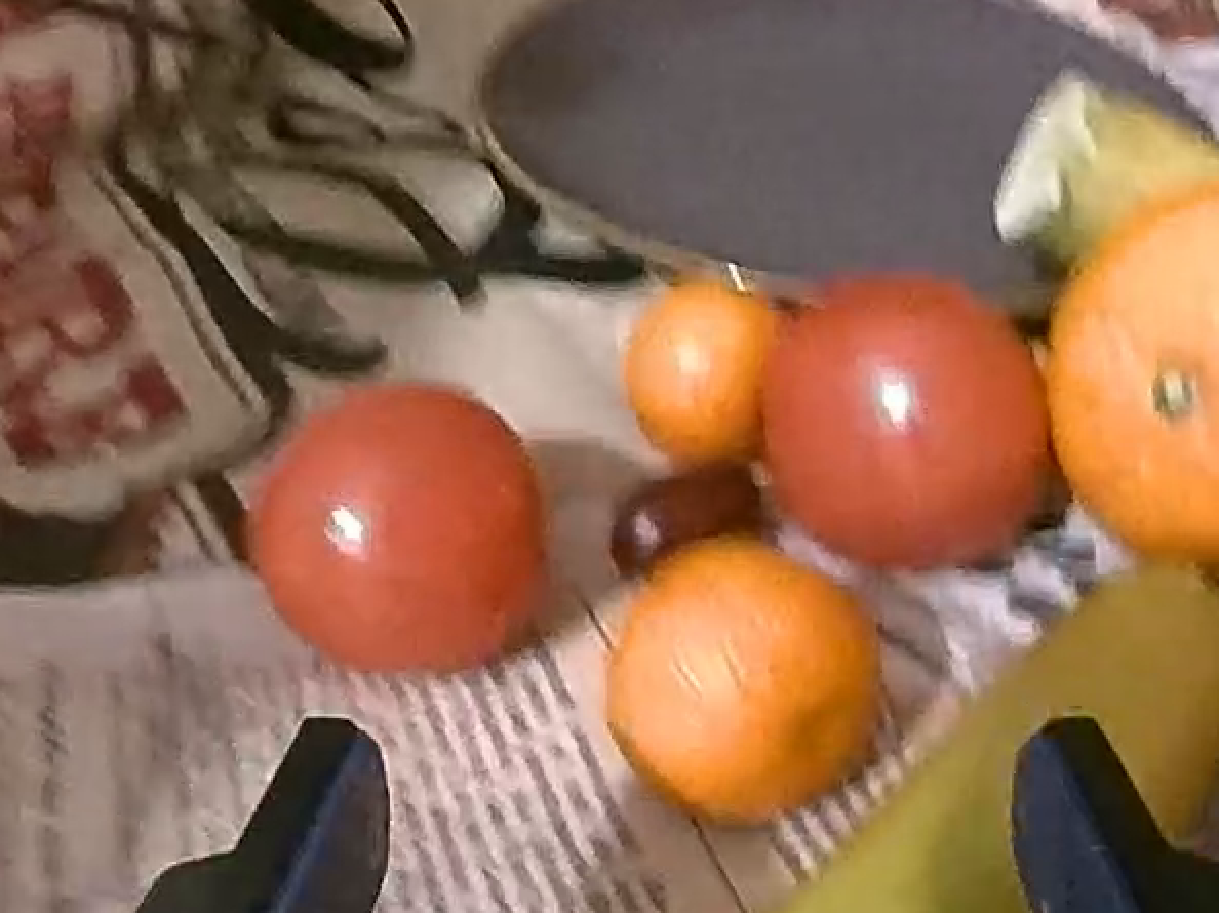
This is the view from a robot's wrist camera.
Is the fruit more than 110 mm in width? Write 1 for yes and 0 for no. -> 0
Which is farther away in this picture, the fruit or the plate? Reply in plain English. -> The plate is more distant.
Tell me how far it is between the plate near (805,101) and the fruit near (910,421). A rough figure will do. Reply in plain English. -> That's roughly 170 mm.
